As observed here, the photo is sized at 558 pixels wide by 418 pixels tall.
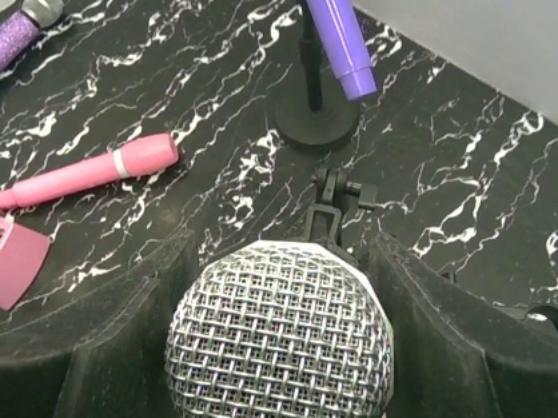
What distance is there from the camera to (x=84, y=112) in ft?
2.314

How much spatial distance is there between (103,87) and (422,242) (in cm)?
47.2

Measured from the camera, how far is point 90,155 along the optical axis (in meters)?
0.677

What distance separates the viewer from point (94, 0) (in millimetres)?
788

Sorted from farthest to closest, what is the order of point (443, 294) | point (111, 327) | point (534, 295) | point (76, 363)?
point (534, 295) → point (443, 294) → point (111, 327) → point (76, 363)

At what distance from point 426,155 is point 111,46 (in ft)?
1.543

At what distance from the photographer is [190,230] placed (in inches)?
24.44

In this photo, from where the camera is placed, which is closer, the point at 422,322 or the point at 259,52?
the point at 422,322

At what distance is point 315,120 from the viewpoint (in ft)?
2.095

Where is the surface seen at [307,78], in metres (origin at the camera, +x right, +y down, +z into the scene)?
(0.032, -0.148, 0.583)

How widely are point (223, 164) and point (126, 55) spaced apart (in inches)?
9.41

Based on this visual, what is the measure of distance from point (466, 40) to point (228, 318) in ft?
2.065

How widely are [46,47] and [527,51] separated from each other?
656 mm

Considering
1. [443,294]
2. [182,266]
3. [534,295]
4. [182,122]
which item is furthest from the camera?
[182,122]

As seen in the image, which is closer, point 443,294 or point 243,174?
point 443,294

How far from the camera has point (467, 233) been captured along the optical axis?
0.578 meters

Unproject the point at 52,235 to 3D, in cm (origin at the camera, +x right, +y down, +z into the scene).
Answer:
(-27.3, 3.2, 63.8)

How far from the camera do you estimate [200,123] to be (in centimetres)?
67.7

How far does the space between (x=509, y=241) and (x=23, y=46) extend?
0.700 meters

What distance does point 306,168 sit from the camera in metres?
0.632

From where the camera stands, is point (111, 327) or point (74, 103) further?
point (74, 103)

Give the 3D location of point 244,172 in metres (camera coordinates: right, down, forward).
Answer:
(-0.042, -0.044, 0.641)

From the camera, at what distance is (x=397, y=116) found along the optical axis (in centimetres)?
64.6
